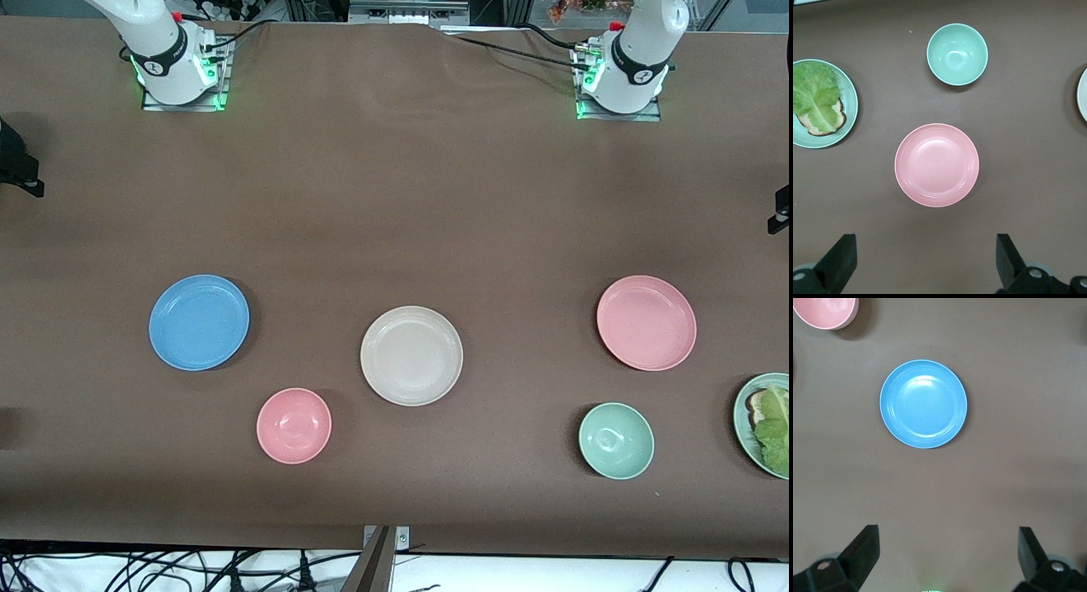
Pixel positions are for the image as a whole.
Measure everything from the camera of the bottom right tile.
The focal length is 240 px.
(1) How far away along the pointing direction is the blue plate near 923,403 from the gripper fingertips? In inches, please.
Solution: That'd be 15.9 inches.
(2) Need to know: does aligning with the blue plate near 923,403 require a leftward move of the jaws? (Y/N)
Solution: Y
